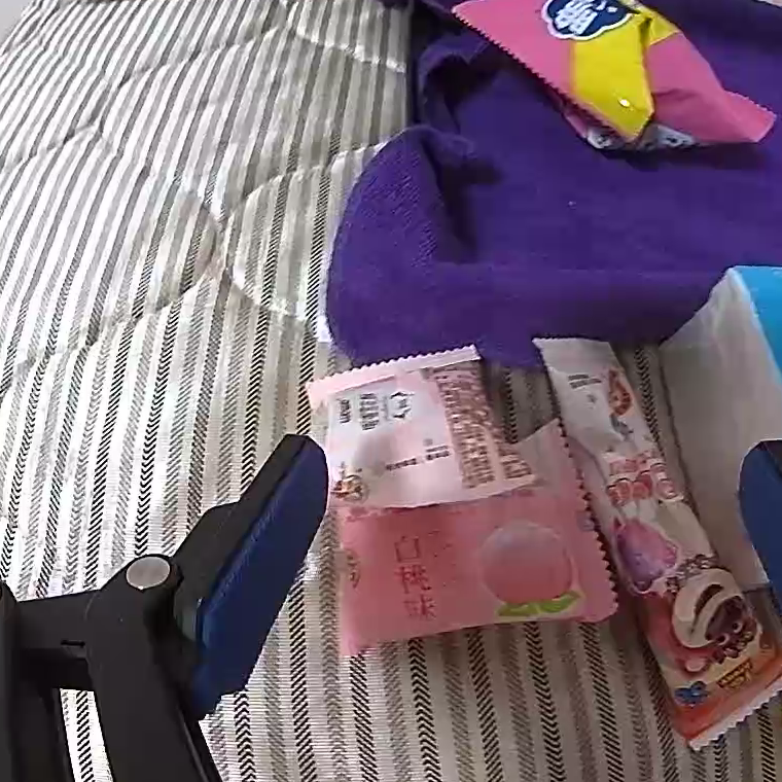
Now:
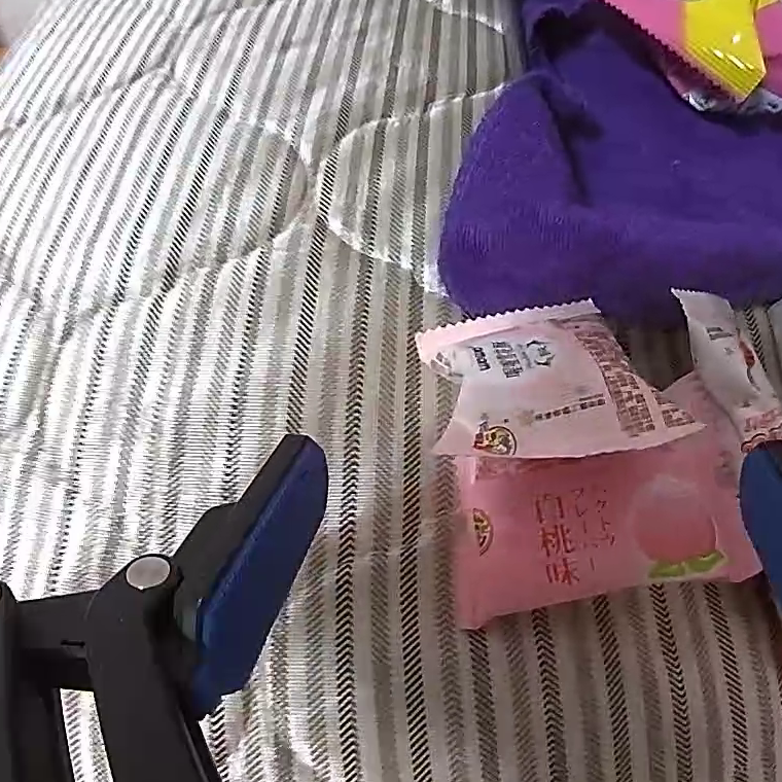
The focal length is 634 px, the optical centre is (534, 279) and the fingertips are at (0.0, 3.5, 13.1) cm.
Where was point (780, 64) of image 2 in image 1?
[675, 99]
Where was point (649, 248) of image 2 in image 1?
[524, 296]
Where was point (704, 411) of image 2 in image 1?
[565, 456]
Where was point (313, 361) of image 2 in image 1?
[214, 409]
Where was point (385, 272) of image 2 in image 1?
[281, 323]
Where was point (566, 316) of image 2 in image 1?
[441, 364]
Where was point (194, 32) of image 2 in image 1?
[122, 90]
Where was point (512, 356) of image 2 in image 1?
[373, 408]
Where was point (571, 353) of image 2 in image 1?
[427, 405]
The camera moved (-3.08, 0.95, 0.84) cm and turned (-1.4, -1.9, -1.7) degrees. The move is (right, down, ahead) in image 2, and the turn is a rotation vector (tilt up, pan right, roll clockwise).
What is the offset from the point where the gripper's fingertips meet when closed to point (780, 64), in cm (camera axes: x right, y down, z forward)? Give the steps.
In image 1: (675, 99)
Lens distortion: too large to triangulate
Depth by eye ≈ 21.9 cm
Right of the camera ≈ 9.4 cm
Down from the camera ≈ -8.2 cm
Offset = (right, down, depth) - fingertips = (9.4, -8.2, 21.9) - (0.0, 3.5, 13.1) = (9.4, -11.7, 8.8) cm
Between the fingers? no
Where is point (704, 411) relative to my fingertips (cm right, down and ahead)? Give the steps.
In image 1: (565, 456)
Lens distortion: small
Corrected for the turn = (565, 456) rotated by (1.4, 1.9, 1.7) degrees = (581, 441)
Shift in x = 581 - 704 = -123 px
Pixels from centre = 581 - 534 = 47 px
Depth = (focal length * move right - pixels from centre * move ahead) / shift = (634 * (-3.08) - 47 * 0.84) / (-123) = (-1952.72 - 39.48) / (-123) = -1992.2 / (-123) = 16.2 cm
Right of the camera ≈ 4.5 cm
Down from the camera ≈ 3.5 cm
Offset = (right, down, depth) - fingertips = (4.5, 3.5, 16.2) - (0.0, 3.5, 13.1) = (4.5, 0.0, 3.1) cm
Between the fingers? no
